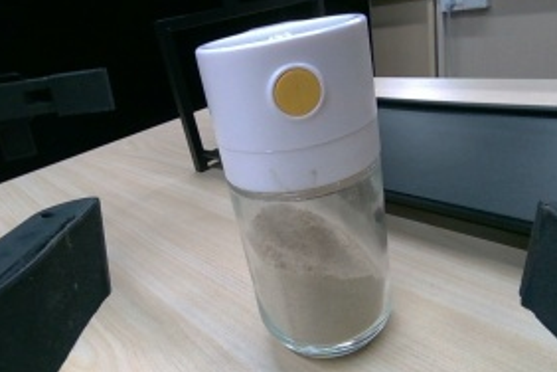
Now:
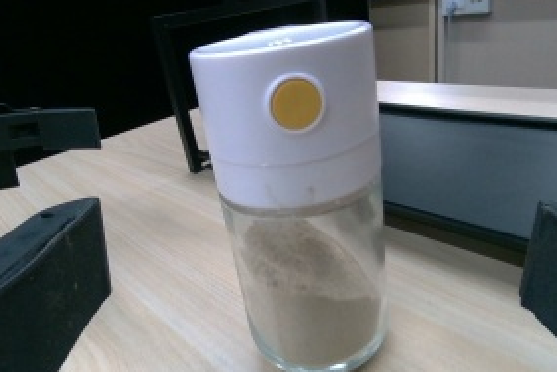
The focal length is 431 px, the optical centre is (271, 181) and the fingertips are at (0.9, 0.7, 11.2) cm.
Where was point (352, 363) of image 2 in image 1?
[359, 340]
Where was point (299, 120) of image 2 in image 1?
[301, 107]
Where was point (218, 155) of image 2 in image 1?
[225, 143]
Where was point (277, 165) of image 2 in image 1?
[281, 150]
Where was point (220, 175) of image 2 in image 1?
[227, 162]
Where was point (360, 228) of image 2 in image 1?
[362, 212]
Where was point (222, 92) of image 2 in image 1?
[227, 82]
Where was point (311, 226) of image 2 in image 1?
[315, 209]
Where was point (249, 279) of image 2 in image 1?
[258, 262]
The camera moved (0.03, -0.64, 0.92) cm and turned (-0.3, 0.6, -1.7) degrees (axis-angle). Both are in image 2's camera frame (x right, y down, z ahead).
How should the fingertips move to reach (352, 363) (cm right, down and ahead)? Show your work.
In image 1: (359, 340)
Lens distortion: small
Without the rotation = (359, 340) rotated by (0.3, -0.6, 1.7) degrees = (349, 340)
Shift in y = 340 − 363 = -23 px
Pixels from centre = 340 − 181 = 159 px
Depth = (focal length × move down − pixels from centre × move ahead) ÷ shift = (431 × (-0.64) − 159 × 0.92) ÷ (-23) = (-275.84 − 146.28) ÷ (-23) = -422.12 ÷ (-23) = 18.4 cm
Right of the camera = (x − centre x) × depth ÷ focal length = (352 − 271) × 18.4 ÷ 431 = 3.5 cm
Down from the camera = (y − centre y) × depth ÷ focal length = (363 − 181) × 18.4 ÷ 431 = 7.8 cm
From the fingertips = (right, down, depth) − fingertips = (3.5, 7.8, 18.4) − (0.9, 0.7, 11.2) = (2.6, 7.1, 7.2) cm
Between the fingers? no
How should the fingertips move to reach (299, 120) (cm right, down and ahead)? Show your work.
In image 1: (301, 107)
Lens distortion: small
Without the rotation = (301, 107) rotated by (0.3, -0.6, 1.7) degrees = (299, 106)
Shift in y = 106 − 120 = -14 px
Pixels from centre = 106 − 181 = -75 px
Depth = (focal length × move down − pixels from centre × move ahead) ÷ shift = (431 × (-0.64) − (-75) × 0.92) ÷ (-14) = (-275.84 − (-69)) ÷ (-14) = -206.84 ÷ (-14) = 14.8 cm
Right of the camera = (x − centre x) × depth ÷ focal length = (299 − 271) × 14.8 ÷ 431 = 1.0 cm
Down from the camera = (y − centre y) × depth ÷ focal length = (120 − 181) × 14.8 ÷ 431 = -2.1 cm
From the fingertips = (right, down, depth) − fingertips = (1.0, -2.1, 14.8) − (0.9, 0.7, 11.2) = (0.1, -2.8, 3.6) cm
Between the fingers? no
